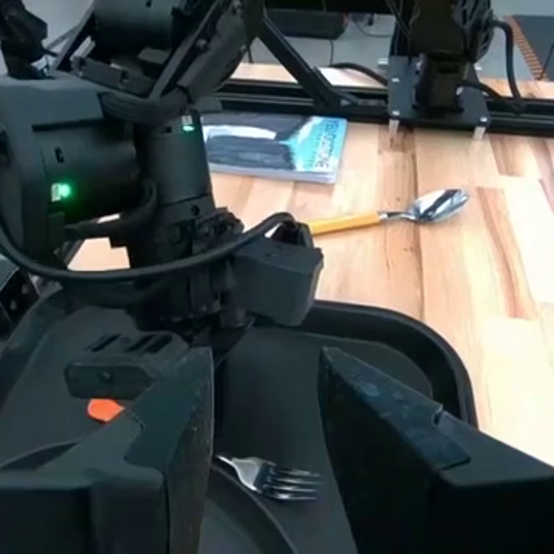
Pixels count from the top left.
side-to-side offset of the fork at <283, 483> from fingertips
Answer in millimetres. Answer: 28 mm right
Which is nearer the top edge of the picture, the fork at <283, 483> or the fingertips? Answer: the fingertips
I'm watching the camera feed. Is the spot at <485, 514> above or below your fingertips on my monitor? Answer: below
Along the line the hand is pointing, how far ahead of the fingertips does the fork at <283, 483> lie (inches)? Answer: 6.2 in
